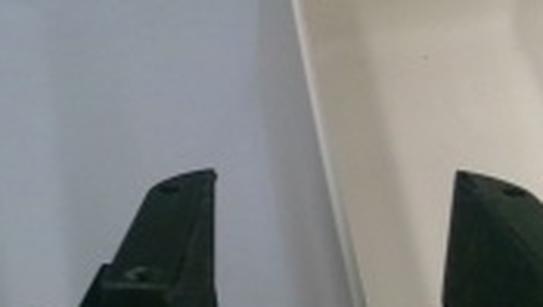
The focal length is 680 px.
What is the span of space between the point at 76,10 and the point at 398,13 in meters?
0.134

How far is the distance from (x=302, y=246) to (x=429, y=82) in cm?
8.8

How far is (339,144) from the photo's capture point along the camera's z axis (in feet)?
0.884

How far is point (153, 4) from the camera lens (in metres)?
0.285

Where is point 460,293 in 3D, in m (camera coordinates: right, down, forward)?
(0.027, 0.020, 0.095)

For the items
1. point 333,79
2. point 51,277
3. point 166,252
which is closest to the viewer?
point 166,252

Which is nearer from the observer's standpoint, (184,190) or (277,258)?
(184,190)

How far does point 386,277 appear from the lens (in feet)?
0.836

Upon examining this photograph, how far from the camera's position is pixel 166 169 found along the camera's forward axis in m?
0.263

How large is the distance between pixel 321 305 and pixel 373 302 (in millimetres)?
20

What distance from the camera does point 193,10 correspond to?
0.285 metres

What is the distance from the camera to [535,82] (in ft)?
0.938

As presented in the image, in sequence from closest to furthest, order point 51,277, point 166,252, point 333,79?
point 166,252, point 51,277, point 333,79

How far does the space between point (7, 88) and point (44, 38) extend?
0.026 m

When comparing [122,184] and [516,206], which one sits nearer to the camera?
[516,206]

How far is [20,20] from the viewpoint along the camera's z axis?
0.914ft

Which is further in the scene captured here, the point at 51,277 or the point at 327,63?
the point at 327,63

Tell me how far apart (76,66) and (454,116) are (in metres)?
0.156

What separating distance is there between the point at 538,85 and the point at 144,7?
16.9cm

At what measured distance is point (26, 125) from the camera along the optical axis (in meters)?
0.265

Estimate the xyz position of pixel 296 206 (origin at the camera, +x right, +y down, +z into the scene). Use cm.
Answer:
(1.0, 2.1, 26.2)

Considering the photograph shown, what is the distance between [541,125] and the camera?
0.917 ft

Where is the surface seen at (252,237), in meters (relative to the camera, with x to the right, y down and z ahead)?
(-0.007, 0.032, 0.257)
